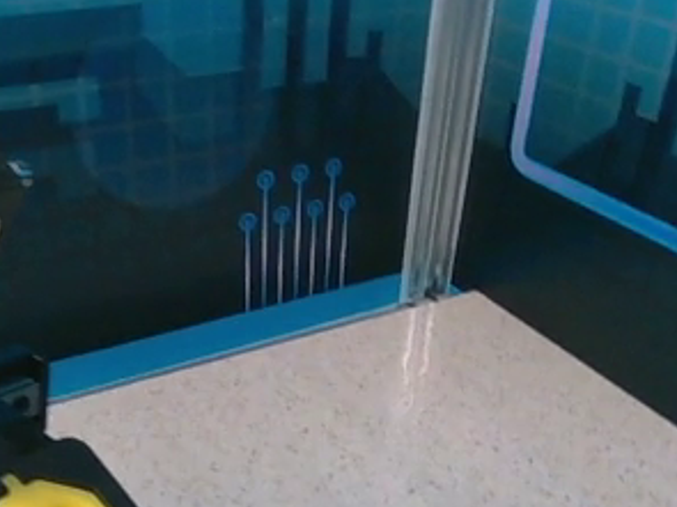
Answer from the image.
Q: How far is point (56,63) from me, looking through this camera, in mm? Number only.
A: 692
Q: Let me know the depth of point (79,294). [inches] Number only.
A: 30.8
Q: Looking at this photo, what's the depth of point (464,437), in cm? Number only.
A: 72.4
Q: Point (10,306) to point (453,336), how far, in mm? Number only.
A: 407
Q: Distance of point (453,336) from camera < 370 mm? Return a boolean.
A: false
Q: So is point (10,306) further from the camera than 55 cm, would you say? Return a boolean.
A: true
